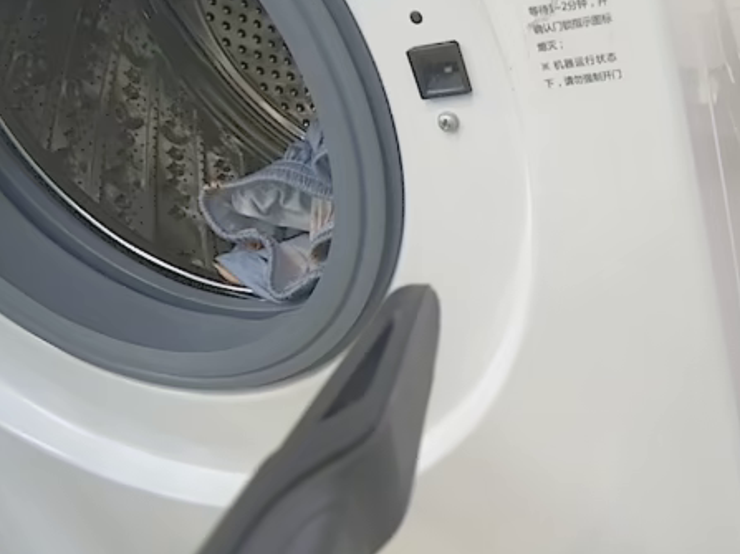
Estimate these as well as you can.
(1) Which has the larger distance to the camera, the spot at (658, 194) or the spot at (484, 182)? Use a full sentence.
Solution: Comparing the spot at (658, 194) with the spot at (484, 182), the object at greater depth is the spot at (484, 182).
(2) Which one's nearer, the spot at (418, 372) or the spot at (707, 518)? Use a full sentence.
Solution: Between the spot at (418, 372) and the spot at (707, 518), the one more in the foreground is the spot at (418, 372).
(3) Estimate the camera's range to the spot at (90, 57). Use a full sentence.
Solution: The camera sees the spot at (90, 57) at a depth of 76.7 cm.
